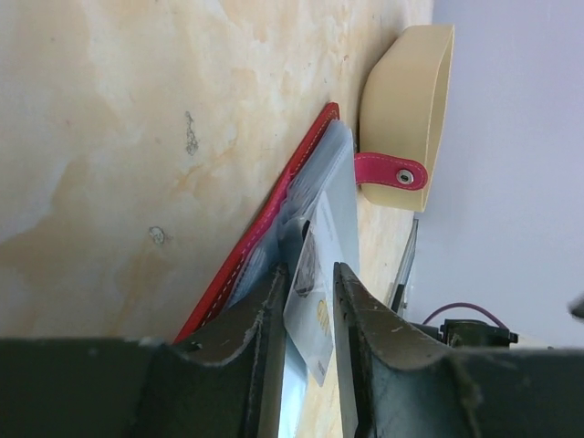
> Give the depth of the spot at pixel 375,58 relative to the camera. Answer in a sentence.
Relative to the camera, the spot at pixel 375,58 sits at a depth of 0.27 m.
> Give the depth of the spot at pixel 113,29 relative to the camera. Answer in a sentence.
Relative to the camera, the spot at pixel 113,29 sits at a depth of 0.07 m.
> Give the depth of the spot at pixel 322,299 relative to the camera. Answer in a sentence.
Relative to the camera, the spot at pixel 322,299 sits at a depth of 0.16 m.
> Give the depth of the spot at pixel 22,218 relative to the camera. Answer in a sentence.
Relative to the camera, the spot at pixel 22,218 sits at a depth of 0.06 m.
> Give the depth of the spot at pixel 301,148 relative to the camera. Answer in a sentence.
Relative to the camera, the spot at pixel 301,148 sits at a depth of 0.16 m.
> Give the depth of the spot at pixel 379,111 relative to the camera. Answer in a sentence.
Relative to the camera, the spot at pixel 379,111 sits at a depth of 0.23 m.
